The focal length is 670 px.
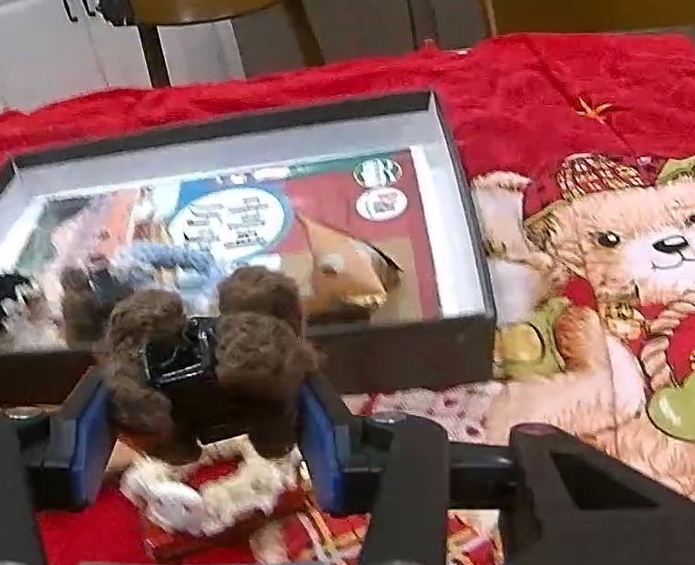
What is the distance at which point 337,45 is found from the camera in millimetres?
1450

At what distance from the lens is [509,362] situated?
0.304m

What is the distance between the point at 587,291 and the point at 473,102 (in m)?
0.221

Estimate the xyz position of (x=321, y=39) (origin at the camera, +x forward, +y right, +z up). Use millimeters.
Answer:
(1434, -46, 536)

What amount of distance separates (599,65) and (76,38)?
1663 millimetres

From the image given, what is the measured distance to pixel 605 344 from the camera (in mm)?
302

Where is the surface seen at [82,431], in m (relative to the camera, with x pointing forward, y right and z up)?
(0.099, -0.041, -0.024)

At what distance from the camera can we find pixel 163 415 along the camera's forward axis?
12.6cm

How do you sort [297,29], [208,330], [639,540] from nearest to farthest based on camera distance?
[639,540] → [208,330] → [297,29]

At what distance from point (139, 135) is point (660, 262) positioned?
352 millimetres

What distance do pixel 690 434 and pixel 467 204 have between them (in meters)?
0.159

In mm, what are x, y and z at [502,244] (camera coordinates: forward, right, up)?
(370, 87, 20)

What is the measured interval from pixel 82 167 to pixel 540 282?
33.2 cm

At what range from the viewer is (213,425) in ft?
0.440

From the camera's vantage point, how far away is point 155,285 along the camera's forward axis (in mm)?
307

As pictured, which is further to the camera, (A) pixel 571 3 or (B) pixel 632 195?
(A) pixel 571 3

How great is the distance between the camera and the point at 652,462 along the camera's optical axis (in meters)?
0.250

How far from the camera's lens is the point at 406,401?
11.64 inches

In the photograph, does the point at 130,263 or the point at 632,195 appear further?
the point at 632,195

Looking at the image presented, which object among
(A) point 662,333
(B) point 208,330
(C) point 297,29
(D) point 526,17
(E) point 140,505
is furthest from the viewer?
(C) point 297,29

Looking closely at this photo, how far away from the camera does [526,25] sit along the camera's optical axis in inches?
26.45

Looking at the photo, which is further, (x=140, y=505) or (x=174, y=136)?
(x=174, y=136)

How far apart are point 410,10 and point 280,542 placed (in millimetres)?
1359
